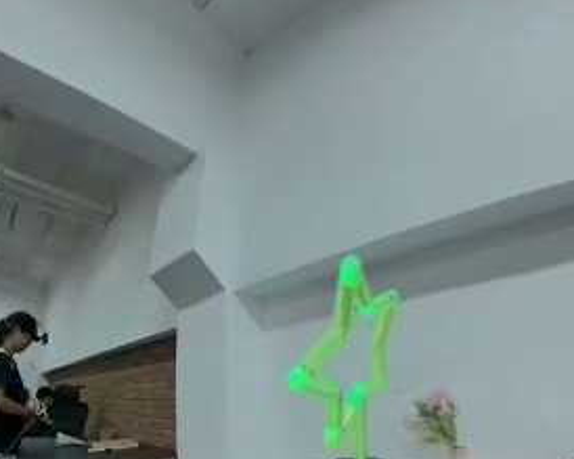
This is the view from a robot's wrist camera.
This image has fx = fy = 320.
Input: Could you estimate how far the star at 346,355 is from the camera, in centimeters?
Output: 99.4
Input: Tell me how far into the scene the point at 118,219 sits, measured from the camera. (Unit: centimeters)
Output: 311.5
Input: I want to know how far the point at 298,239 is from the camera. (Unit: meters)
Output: 1.131
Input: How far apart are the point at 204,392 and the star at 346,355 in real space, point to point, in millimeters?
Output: 618
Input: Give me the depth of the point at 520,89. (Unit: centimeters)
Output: 76.2
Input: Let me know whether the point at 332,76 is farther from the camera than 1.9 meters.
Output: No
